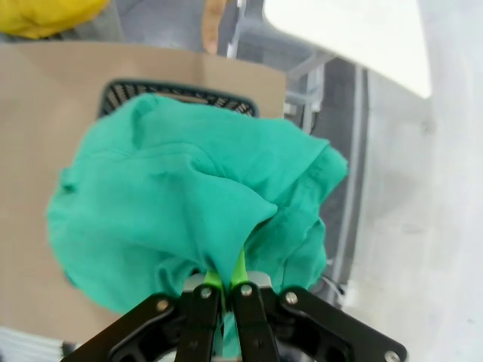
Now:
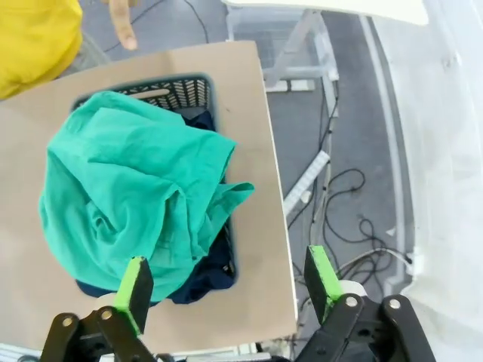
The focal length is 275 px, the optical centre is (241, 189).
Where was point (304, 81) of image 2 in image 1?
[288, 105]
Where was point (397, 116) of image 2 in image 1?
[362, 159]
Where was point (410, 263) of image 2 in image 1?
[342, 294]
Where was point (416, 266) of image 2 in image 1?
[348, 298]
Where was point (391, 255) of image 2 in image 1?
[325, 282]
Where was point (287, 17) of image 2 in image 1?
[291, 39]
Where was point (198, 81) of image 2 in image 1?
[242, 105]
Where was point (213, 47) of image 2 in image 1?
[247, 66]
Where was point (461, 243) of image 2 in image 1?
[395, 287]
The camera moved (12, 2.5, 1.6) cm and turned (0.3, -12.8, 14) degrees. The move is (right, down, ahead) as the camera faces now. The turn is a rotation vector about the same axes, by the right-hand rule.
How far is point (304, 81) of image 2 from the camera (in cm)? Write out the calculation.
Same point in image 1: (288, 105)
Lens distortion: too large to triangulate
Estimated depth ≈ 138.1 cm
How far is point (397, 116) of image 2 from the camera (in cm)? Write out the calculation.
Same point in image 1: (362, 159)
Lens distortion: too large to triangulate
Estimated depth ≈ 139.4 cm
